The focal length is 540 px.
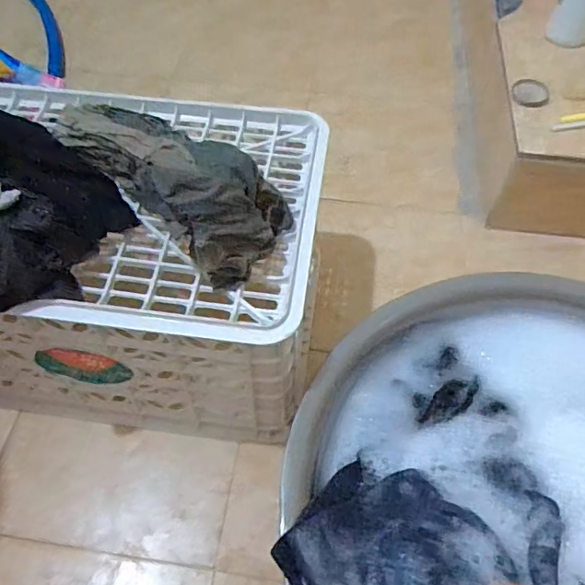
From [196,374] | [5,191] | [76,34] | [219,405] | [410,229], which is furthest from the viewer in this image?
[76,34]

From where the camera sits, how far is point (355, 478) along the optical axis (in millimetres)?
582

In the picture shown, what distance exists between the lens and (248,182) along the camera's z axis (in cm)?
51.1

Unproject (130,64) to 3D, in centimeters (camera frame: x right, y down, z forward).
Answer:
(-38.3, -53.8, 127.4)

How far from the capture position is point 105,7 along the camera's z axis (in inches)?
53.18

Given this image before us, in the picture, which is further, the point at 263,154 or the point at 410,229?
the point at 410,229

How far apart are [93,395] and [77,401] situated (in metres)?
0.024

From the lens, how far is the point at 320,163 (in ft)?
2.056

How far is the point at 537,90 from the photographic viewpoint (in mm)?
869

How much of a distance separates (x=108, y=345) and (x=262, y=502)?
0.882ft

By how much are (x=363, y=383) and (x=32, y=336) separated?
0.369 metres

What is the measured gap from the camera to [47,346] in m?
0.593

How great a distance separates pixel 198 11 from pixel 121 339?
1.171 m

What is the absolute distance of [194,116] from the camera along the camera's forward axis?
706mm

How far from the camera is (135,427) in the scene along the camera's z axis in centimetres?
72.7

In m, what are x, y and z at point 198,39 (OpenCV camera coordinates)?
(-0.241, -0.650, 1.384)

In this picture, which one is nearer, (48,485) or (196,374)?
(196,374)

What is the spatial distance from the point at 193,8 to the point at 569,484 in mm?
1398

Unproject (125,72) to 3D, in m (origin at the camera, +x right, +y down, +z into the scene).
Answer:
(-0.388, -0.512, 1.253)

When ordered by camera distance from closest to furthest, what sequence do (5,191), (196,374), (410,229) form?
(5,191) < (196,374) < (410,229)

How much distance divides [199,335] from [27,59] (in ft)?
3.327

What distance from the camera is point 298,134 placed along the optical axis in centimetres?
68.4
